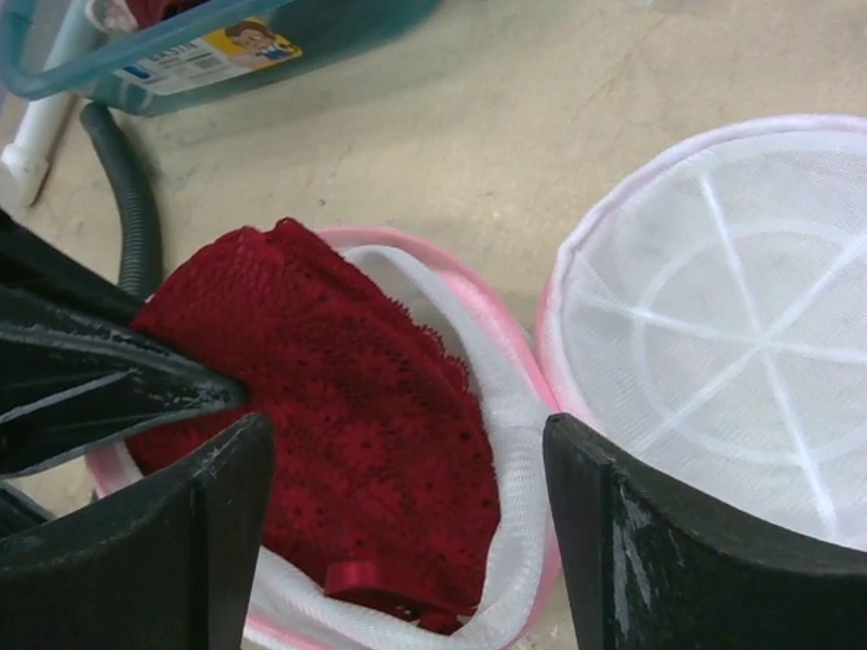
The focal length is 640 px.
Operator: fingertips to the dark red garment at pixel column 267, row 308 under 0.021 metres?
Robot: No
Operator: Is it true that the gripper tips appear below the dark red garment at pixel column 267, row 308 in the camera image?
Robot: Yes
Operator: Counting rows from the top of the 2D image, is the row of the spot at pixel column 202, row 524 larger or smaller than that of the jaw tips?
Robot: Larger
